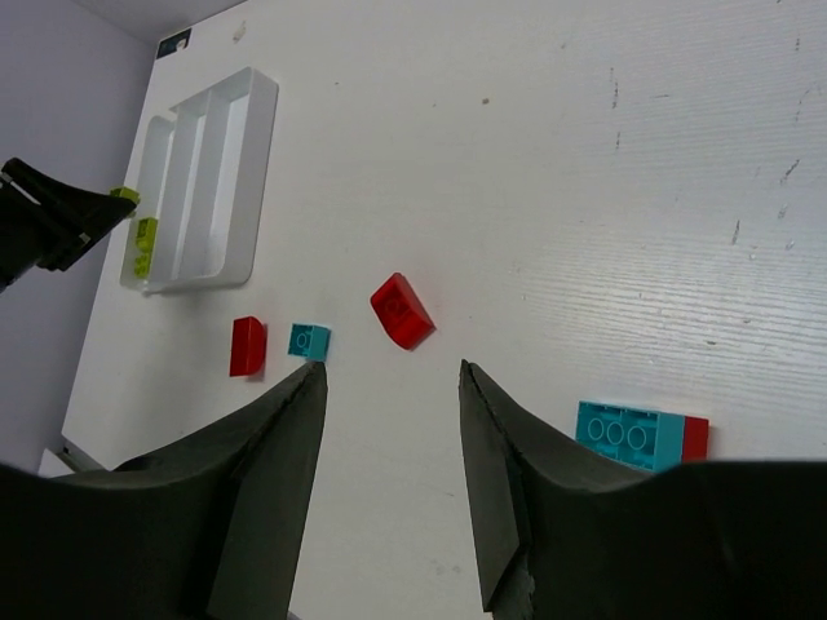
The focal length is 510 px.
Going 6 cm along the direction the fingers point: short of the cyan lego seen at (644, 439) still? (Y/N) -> N
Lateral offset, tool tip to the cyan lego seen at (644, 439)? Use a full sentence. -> Measured sideways from the fingers, the position of the cyan lego seen at (644, 439) is 13.1 cm right.
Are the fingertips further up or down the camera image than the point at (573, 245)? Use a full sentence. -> In the camera image, the fingertips appear further down.
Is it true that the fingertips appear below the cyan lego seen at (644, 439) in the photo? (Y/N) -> N.
